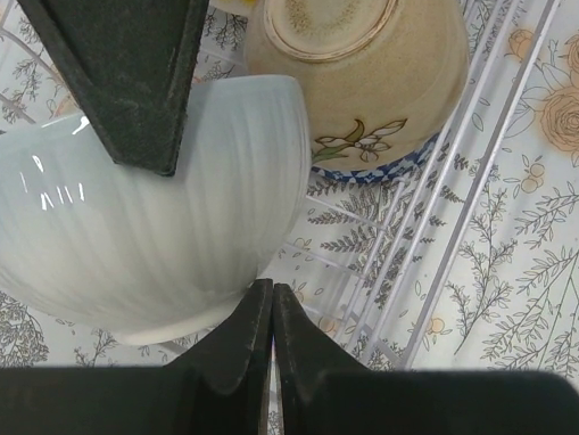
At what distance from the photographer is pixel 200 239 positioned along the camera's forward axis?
0.11 m

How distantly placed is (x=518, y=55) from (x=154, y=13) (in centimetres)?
26.4

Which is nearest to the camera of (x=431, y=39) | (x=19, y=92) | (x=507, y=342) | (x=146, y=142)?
(x=146, y=142)

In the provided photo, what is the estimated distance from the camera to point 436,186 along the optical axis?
278mm

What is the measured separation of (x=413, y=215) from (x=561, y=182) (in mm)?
90

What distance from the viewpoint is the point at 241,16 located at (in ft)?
0.98

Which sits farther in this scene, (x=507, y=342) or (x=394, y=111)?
(x=507, y=342)

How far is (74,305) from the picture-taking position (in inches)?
4.28

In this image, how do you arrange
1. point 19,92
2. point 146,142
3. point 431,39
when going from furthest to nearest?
point 19,92 → point 431,39 → point 146,142

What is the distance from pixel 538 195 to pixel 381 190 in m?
0.09

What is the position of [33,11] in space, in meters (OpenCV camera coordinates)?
(-0.048, -0.039, 0.083)

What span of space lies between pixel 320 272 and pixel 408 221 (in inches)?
2.50

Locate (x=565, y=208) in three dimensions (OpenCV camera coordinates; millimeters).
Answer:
(167, -5, 272)

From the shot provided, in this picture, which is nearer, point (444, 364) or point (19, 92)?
point (444, 364)

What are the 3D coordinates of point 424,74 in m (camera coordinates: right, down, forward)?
(0.058, -0.061, 0.195)

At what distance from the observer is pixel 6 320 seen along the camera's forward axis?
295 millimetres

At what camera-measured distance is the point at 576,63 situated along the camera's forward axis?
280 mm

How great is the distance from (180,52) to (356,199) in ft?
0.67

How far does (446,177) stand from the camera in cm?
28.0

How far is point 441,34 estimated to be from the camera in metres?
0.20

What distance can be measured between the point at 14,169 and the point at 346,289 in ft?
0.70

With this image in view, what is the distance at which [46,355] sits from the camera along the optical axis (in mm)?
290
